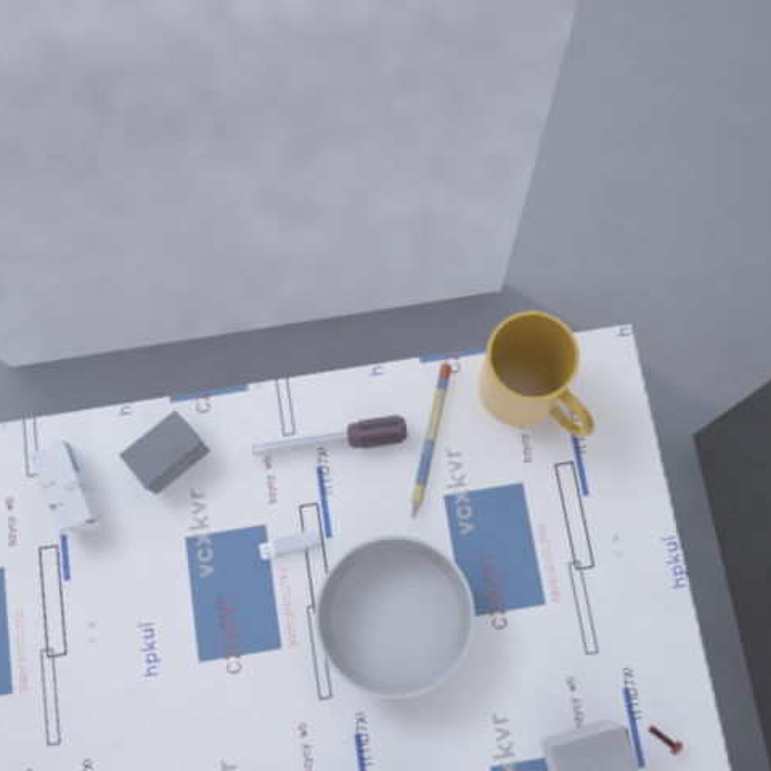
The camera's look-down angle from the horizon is 76°.
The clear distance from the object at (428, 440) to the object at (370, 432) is 15 millimeters.
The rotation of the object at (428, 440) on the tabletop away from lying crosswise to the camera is 77°.
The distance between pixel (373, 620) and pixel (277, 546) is 98 millimeters.
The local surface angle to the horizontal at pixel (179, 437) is 0°.
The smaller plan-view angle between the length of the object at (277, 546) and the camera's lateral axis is 14°.
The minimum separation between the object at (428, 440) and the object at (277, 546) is 78 millimeters.
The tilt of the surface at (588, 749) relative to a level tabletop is 0°.
